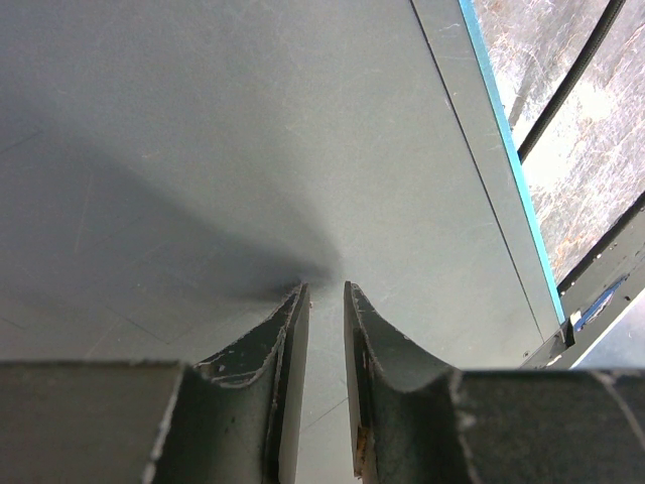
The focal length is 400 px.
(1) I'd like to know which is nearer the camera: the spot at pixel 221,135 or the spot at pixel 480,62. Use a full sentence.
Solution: Comparing the spot at pixel 221,135 with the spot at pixel 480,62, the nearer to the camera is the spot at pixel 221,135.
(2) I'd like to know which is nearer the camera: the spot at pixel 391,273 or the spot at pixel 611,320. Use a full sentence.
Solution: Comparing the spot at pixel 391,273 with the spot at pixel 611,320, the nearer to the camera is the spot at pixel 391,273.
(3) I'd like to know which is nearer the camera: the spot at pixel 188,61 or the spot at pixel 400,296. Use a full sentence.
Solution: Comparing the spot at pixel 188,61 with the spot at pixel 400,296, the nearer to the camera is the spot at pixel 188,61.
